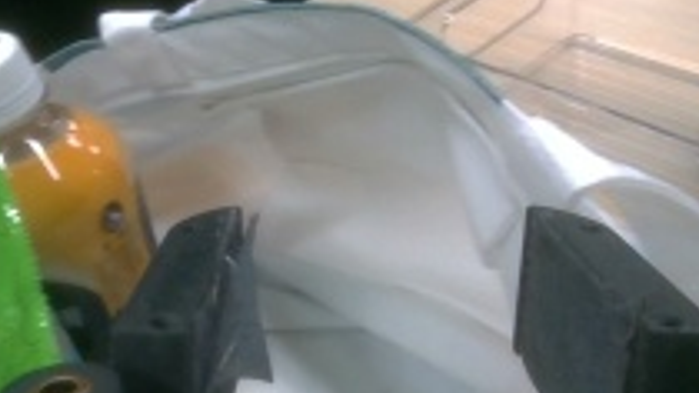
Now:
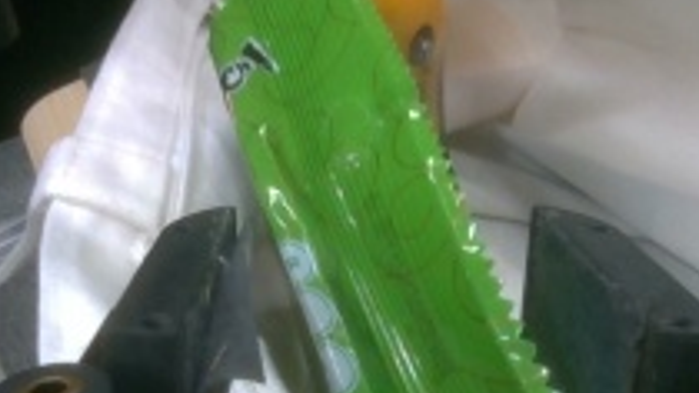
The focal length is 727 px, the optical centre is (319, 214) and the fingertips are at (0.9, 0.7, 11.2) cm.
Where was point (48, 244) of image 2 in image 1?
out of view
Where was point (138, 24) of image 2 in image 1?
out of view
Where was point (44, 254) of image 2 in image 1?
out of view
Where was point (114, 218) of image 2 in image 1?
out of view
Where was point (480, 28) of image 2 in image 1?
[215, 169]
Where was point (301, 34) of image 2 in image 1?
out of view
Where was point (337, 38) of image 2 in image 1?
out of view
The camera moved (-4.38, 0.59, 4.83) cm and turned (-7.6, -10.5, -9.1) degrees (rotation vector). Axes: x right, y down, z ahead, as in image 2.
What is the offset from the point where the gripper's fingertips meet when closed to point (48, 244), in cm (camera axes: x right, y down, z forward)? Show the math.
Match in image 1: out of view, so can't triangulate
Depth ≈ 16.2 cm
Right of the camera = (x - centre x) · depth / focal length = (48 - 319) · 16.2 / 727 = -6.0 cm
Down from the camera = (y - centre y) · depth / focal length = (244 - 214) · 16.2 / 727 = 0.7 cm
Offset = (right, down, depth) - fingertips = (-6.0, 0.7, 16.2) - (0.9, 0.7, 11.2) = (-6.9, 0.0, 5.0) cm
If I closed now, would that point be between the fingertips? no
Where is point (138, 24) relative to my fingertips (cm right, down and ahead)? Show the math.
Match in image 1: out of view, so can't triangulate
Depth ≈ 24.3 cm
Right of the camera = (x - centre x) · depth / focal length = (138 - 319) · 24.3 / 727 = -6.0 cm
Down from the camera = (y - centre y) · depth / focal length = (24 - 214) · 24.3 / 727 = -6.4 cm
Offset = (right, down, depth) - fingertips = (-6.0, -6.4, 24.3) - (0.9, 0.7, 11.2) = (-6.9, -7.1, 13.1) cm
If I closed now, would that point be between the fingertips? no
